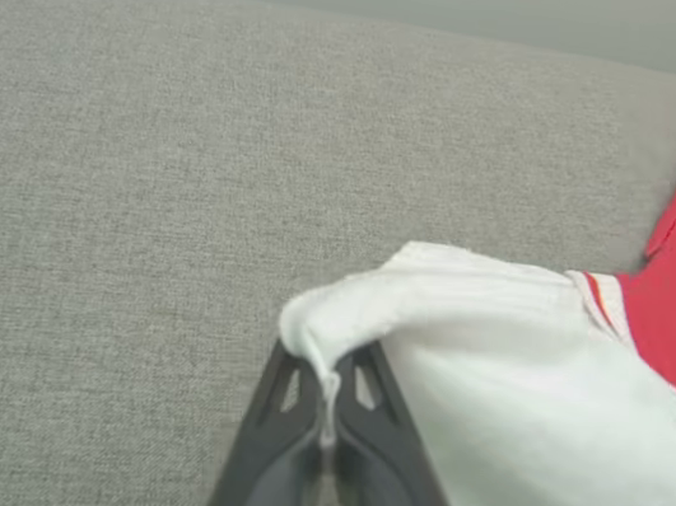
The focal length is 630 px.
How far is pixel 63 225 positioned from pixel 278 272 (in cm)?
7.7

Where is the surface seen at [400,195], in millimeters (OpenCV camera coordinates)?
(26, -24, 260)

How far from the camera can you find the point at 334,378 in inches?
3.39

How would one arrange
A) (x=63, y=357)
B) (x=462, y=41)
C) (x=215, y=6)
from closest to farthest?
(x=63, y=357) < (x=215, y=6) < (x=462, y=41)

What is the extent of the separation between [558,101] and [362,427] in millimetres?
321

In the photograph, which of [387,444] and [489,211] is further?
[489,211]

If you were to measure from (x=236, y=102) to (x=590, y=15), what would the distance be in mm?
489

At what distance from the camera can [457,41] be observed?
0.403 metres

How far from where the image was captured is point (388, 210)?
0.823 feet

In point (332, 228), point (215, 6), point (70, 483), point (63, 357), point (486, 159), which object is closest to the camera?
point (70, 483)

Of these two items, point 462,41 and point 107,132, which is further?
point 462,41

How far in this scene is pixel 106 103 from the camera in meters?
0.266

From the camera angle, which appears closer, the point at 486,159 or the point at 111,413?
the point at 111,413

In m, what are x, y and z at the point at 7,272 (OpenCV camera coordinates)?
(-0.107, 0.006, 0.195)

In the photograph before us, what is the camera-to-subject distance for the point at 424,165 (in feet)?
0.912

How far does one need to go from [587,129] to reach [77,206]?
0.258 m

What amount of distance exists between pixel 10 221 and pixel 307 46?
0.641 ft

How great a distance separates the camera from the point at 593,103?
363 millimetres

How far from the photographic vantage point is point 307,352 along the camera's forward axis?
89mm

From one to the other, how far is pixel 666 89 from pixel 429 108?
0.191 metres

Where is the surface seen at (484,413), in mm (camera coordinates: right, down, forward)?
(26, 29, 111)

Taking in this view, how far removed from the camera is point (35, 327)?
7.22 inches

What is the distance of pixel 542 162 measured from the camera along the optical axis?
301 millimetres
